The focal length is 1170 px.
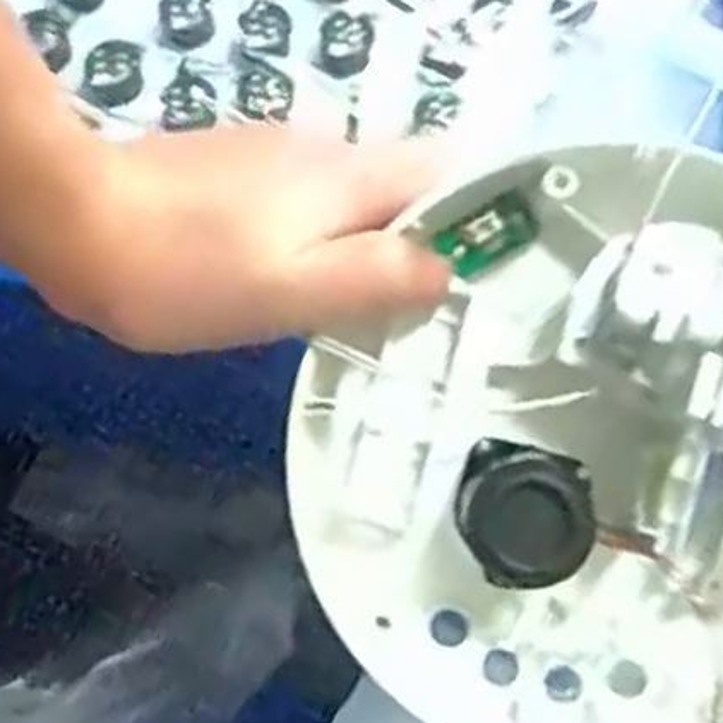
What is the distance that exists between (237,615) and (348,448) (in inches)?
10.45

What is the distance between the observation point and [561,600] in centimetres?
33.4

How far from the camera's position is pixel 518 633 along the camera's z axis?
340 mm

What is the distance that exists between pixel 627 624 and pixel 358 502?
0.086 meters

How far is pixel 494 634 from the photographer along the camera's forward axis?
0.341 m

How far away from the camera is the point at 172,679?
55.6 cm

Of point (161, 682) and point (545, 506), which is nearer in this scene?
point (545, 506)

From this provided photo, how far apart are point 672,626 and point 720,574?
0.84 inches

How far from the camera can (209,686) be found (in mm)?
556

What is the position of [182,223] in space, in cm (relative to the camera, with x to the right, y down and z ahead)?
(-4.5, -3.5, 29.4)

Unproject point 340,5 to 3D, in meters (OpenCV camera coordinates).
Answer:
(-0.009, -0.146, 0.482)

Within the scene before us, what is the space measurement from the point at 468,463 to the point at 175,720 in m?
0.286

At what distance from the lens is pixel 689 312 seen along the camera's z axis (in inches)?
11.14

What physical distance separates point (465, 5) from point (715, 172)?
0.200 m

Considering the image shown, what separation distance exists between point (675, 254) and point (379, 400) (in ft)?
0.291

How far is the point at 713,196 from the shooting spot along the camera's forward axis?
1.041 feet

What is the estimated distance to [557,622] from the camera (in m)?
0.337

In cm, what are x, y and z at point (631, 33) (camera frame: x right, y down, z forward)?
(10.9, -13.3, 47.8)

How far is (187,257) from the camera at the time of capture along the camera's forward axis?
294 mm
